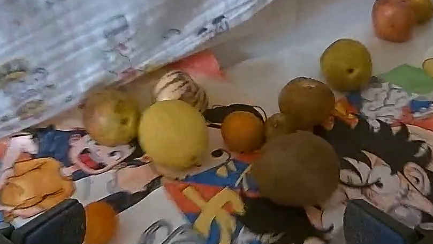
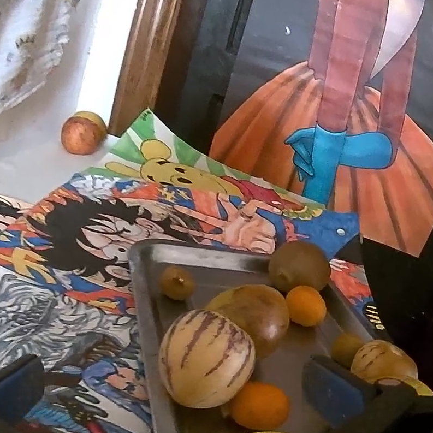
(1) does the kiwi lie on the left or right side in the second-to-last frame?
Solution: right
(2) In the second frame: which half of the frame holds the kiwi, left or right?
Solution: right
